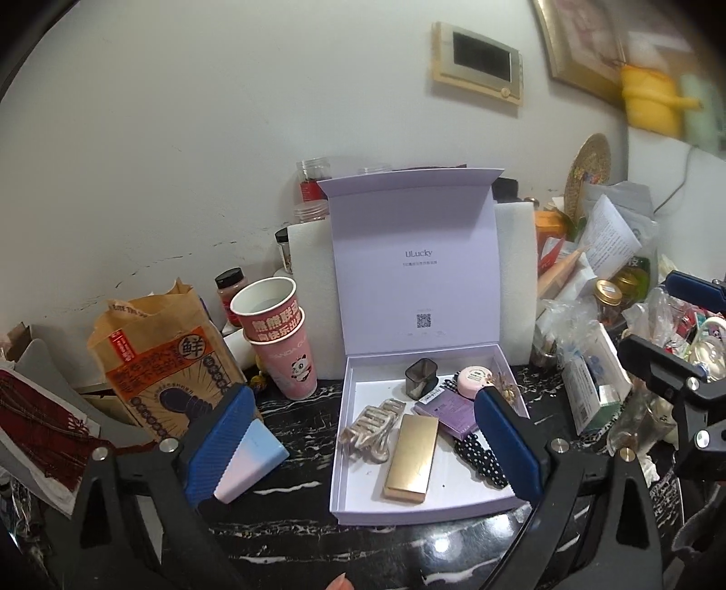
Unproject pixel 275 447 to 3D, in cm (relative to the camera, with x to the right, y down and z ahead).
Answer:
(-10.9, 17.7, 30.8)

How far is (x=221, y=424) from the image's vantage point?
8.1cm

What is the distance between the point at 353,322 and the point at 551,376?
12.93 inches

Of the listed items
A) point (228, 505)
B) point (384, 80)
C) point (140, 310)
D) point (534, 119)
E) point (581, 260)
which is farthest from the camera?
point (534, 119)

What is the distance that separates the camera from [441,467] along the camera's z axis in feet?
0.940

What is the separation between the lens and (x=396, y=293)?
367mm

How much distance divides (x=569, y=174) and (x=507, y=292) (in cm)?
32.0

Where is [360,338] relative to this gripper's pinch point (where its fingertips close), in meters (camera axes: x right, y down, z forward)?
(-0.001, 0.009, 0.256)

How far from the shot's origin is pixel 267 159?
44.9 centimetres

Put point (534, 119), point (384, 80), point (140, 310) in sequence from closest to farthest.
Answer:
1. point (140, 310)
2. point (384, 80)
3. point (534, 119)

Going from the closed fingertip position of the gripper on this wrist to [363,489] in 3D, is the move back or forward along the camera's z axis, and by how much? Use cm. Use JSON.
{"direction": "forward", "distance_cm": 14.6}

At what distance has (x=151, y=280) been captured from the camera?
509 mm

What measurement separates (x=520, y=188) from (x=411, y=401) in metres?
0.574

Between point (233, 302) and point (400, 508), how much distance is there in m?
0.322

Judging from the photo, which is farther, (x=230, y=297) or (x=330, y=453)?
(x=230, y=297)

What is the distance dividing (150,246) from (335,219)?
44.4cm

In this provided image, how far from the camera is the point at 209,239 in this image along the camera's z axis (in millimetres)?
503

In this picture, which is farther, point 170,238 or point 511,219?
point 170,238

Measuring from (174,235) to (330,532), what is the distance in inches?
23.32

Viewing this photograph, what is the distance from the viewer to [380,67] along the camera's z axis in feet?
1.266

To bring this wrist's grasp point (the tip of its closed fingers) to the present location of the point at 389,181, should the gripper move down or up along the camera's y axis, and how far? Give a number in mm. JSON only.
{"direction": "up", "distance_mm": 187}

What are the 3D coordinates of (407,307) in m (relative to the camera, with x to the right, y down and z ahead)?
(0.061, 0.000, 0.369)

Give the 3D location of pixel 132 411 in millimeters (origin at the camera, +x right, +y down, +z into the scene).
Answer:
(-278, 127, 234)

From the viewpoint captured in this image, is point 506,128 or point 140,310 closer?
point 140,310

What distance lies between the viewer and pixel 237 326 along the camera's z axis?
0.530 meters

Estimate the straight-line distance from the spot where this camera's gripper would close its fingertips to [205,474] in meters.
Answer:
0.083

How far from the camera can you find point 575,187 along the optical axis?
425 mm
